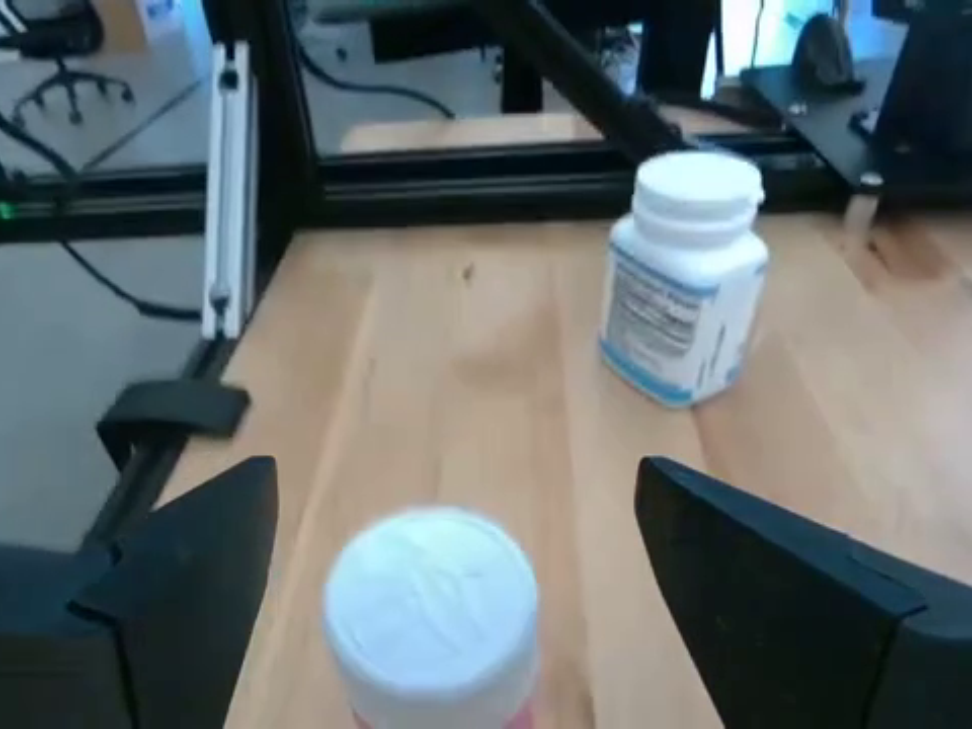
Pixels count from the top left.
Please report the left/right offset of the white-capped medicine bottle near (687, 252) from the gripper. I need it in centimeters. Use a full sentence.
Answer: Compared with the fingertips, the white-capped medicine bottle near (687, 252) sits off to the side by 8.4 centimeters right.
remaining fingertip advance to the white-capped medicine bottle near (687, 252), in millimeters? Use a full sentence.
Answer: Measured along the approach axis, the fingertips are short of the white-capped medicine bottle near (687, 252) by 121 millimeters.
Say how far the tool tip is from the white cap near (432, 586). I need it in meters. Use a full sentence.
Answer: The white cap near (432, 586) is located 0.021 meters from the end effector's fingertips.
